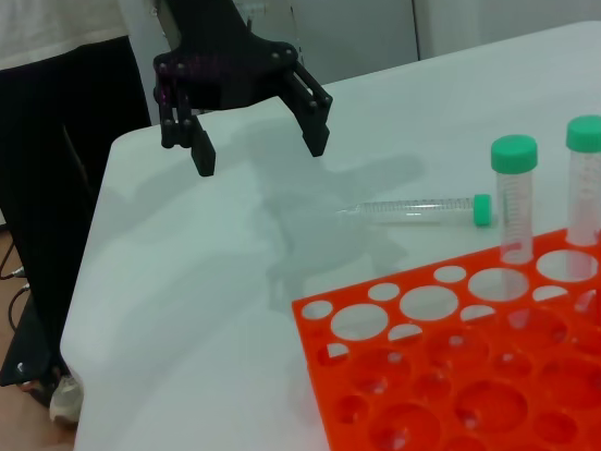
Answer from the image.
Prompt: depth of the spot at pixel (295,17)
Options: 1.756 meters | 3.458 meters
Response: 1.756 meters

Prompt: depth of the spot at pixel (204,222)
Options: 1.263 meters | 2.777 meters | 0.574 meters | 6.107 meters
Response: 0.574 meters

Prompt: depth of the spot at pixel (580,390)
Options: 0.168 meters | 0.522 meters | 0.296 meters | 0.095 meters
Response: 0.296 meters

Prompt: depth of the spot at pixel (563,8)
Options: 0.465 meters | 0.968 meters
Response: 0.968 meters

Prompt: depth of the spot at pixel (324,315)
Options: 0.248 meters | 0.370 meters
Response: 0.370 meters

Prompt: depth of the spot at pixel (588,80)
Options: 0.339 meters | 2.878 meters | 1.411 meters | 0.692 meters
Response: 0.692 meters

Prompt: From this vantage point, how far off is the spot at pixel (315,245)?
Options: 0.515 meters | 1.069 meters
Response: 0.515 meters

